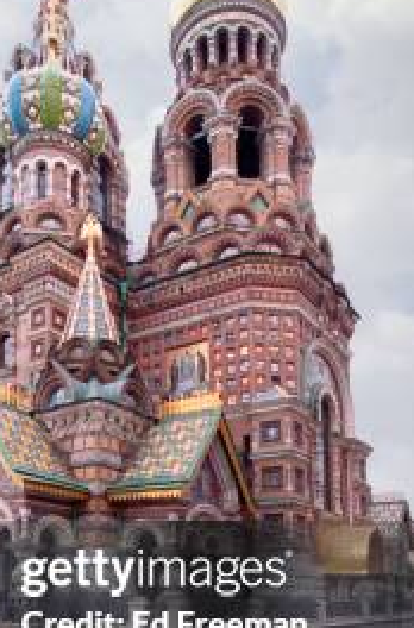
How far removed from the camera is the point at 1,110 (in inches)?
1622

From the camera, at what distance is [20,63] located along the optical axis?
149 feet

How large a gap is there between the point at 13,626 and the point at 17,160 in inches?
973

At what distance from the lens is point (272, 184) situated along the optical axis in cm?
3965

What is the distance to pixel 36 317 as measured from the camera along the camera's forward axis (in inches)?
1306

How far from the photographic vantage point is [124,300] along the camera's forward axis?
38087mm

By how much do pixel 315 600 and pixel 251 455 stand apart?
7.20 m

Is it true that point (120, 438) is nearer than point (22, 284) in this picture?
Yes

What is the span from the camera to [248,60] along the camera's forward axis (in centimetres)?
4283

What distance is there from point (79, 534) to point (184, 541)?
3103 millimetres

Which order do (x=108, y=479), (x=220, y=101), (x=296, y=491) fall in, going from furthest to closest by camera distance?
(x=220, y=101) > (x=296, y=491) > (x=108, y=479)

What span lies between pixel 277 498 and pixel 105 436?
30.8 ft

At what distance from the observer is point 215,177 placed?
3969 centimetres

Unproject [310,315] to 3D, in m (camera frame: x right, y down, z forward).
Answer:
(4.44, 0.07, 36.20)

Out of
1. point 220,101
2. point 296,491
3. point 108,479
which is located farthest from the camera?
point 220,101

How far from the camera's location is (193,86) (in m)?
43.0

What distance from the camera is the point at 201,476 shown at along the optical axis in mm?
24692

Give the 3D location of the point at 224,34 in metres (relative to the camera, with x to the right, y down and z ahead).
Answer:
(0.82, -14.68, 43.54)

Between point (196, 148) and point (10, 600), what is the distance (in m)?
28.2

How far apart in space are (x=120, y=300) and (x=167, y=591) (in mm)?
20565

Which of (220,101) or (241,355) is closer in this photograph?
(241,355)

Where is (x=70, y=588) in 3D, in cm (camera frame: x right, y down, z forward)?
(-365, 733, 2096)

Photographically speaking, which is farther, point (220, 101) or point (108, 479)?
point (220, 101)
